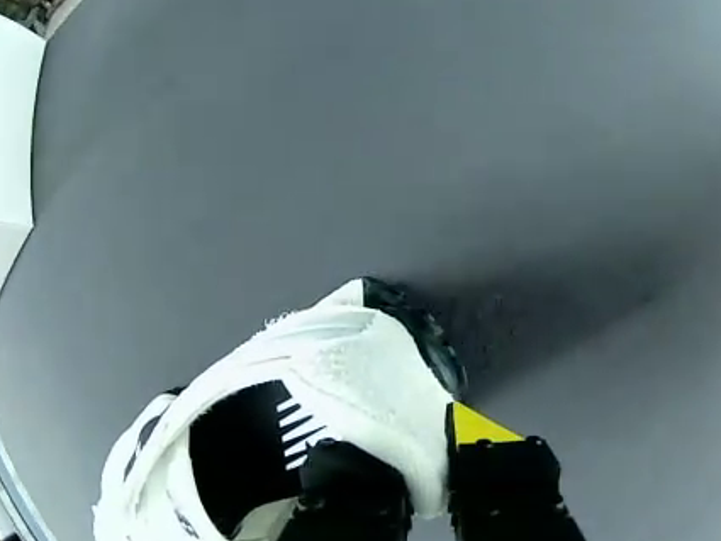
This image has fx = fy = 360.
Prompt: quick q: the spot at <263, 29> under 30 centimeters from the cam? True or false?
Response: true

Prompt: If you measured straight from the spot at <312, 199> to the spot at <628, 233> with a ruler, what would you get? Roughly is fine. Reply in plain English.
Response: distance from the spot at <312, 199> to the spot at <628, 233> is roughly 18 centimeters

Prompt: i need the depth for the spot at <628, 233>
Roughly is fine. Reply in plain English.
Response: In this image, the depth of the spot at <628, 233> is roughly 15 centimeters.

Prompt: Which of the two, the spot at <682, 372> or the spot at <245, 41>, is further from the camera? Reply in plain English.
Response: Given the spot at <682, 372> and the spot at <245, 41>, the farther one from the lens is the spot at <245, 41>.

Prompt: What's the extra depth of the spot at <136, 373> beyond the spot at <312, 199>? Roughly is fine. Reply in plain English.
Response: The spot at <136, 373> is farther from the camera than the spot at <312, 199> by 3 centimeters.

